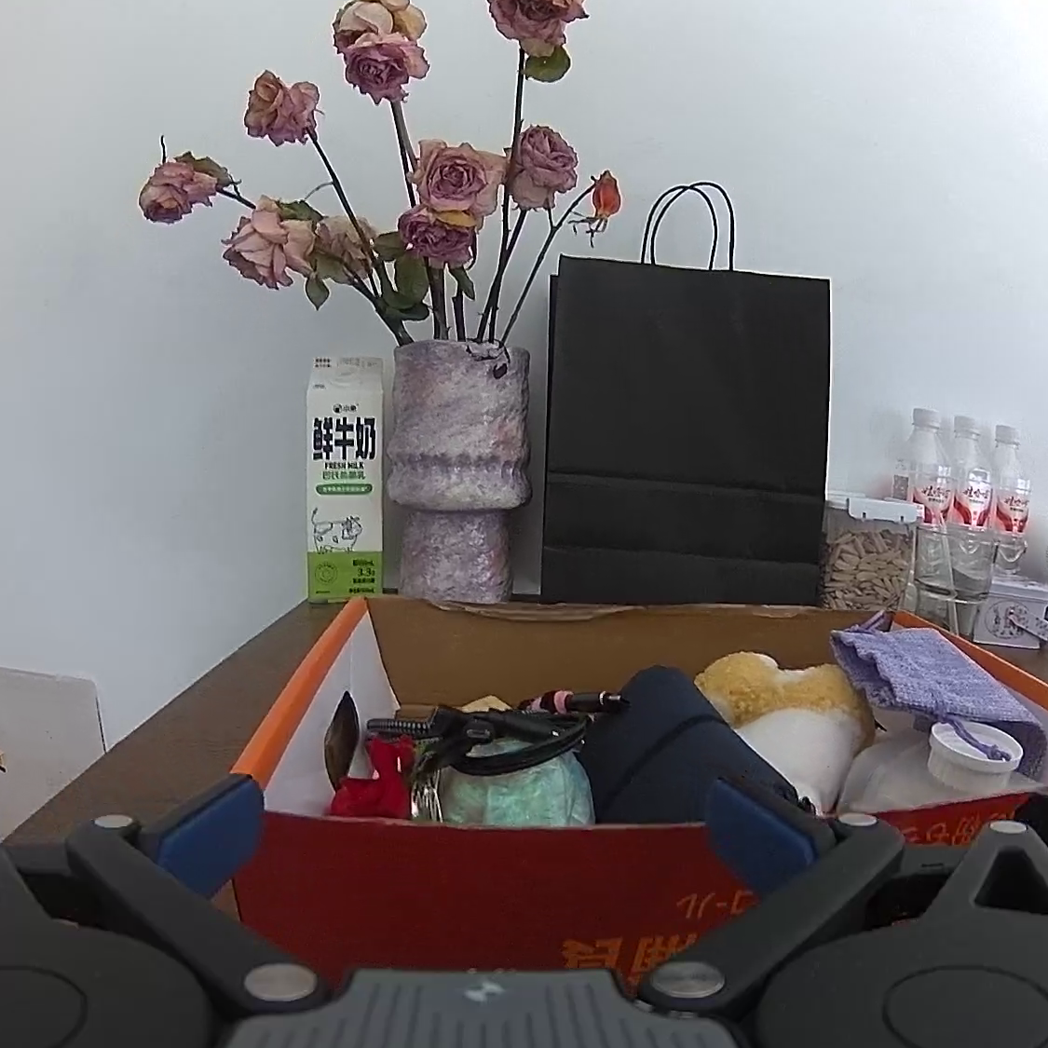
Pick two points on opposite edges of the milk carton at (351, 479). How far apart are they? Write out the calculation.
Real span ≈ 7.0 cm
Edge pixels: (306, 479), (382, 479)
Span in pixels = 382 − 306 = 76 px
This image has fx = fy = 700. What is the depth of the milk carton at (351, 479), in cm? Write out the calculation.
Distance = focal length × real span / span in pixels = 700 × 7.0 / 76 = 64.5 cm
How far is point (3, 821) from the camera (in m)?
0.903
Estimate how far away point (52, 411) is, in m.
0.735
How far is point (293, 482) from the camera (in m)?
0.729
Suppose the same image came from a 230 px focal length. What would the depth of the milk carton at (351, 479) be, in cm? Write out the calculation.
Distance = focal length × real span / span in pixels = 230 × 7.0 / 76 = 21.2 cm
